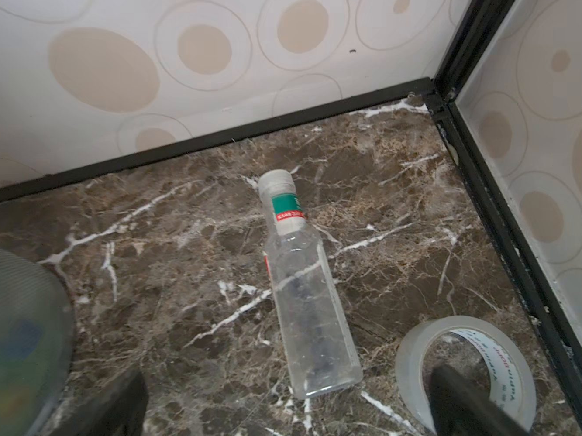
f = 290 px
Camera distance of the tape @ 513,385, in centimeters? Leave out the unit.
24.2
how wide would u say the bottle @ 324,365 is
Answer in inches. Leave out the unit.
2.1
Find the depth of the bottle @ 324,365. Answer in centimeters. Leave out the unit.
23.7
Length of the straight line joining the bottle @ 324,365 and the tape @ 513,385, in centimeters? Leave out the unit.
15.8
